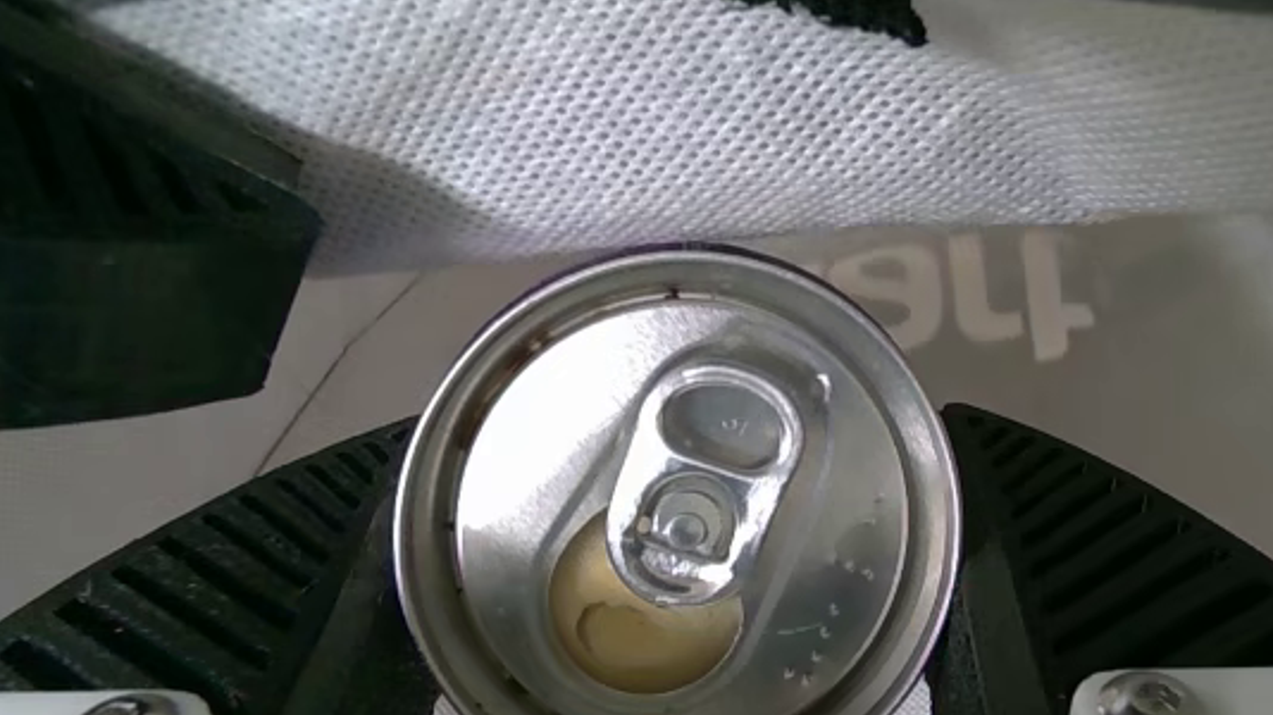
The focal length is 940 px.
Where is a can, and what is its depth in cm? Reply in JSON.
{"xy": [675, 520], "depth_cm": 8.9}
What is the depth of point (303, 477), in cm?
10.0
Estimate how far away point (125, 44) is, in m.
0.074
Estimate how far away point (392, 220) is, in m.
0.086
